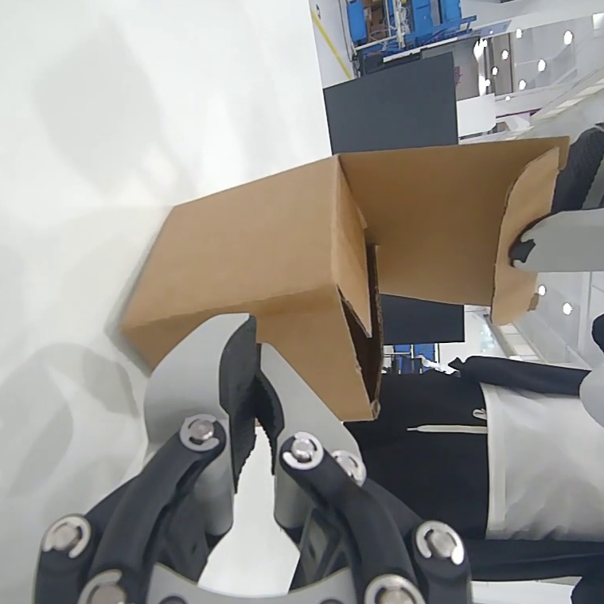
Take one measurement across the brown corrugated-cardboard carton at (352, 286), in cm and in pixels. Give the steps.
Real size: about 17.1 cm
Endpoints: (128, 305), (524, 272)
Size in pixels = sqrt((524 - 128)^2 + (305 - 272)^2) = 397 px
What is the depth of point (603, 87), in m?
6.520
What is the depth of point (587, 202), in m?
0.166
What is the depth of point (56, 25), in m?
0.134
